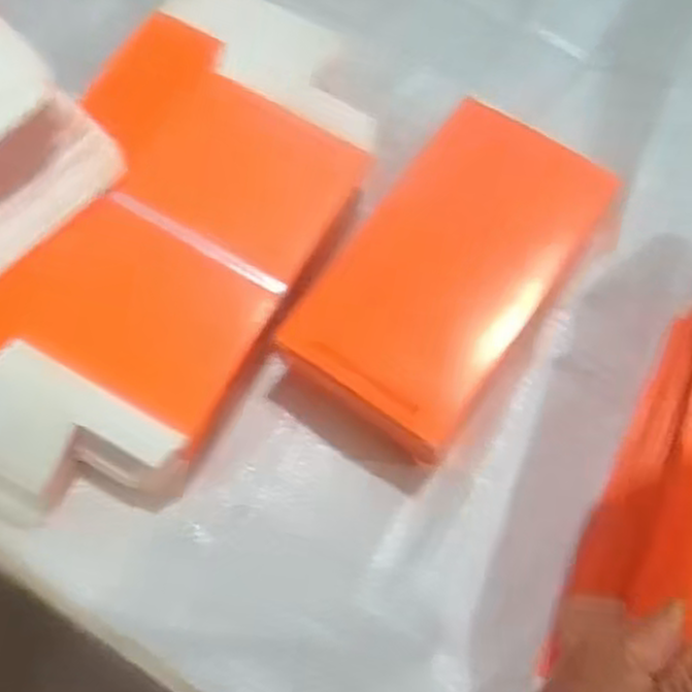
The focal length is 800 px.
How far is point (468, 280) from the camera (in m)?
0.382
